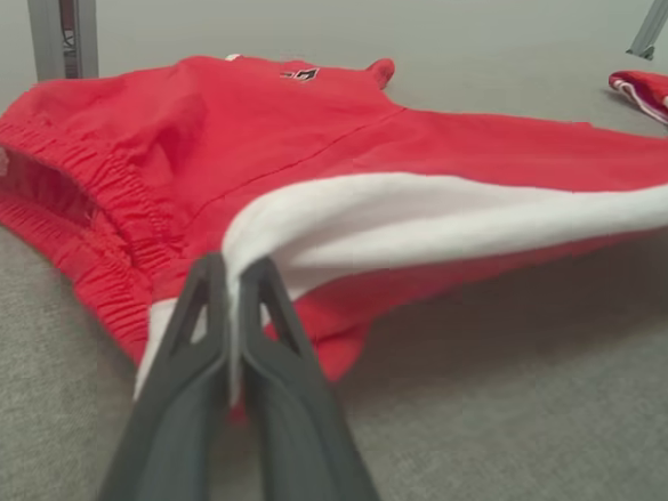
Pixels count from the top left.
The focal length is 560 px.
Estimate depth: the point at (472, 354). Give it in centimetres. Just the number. 20
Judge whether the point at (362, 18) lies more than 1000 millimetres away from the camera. Nope.
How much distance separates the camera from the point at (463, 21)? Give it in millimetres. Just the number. 858
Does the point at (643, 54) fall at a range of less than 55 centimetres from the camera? Nope.
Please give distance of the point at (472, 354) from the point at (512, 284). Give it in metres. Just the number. 0.05
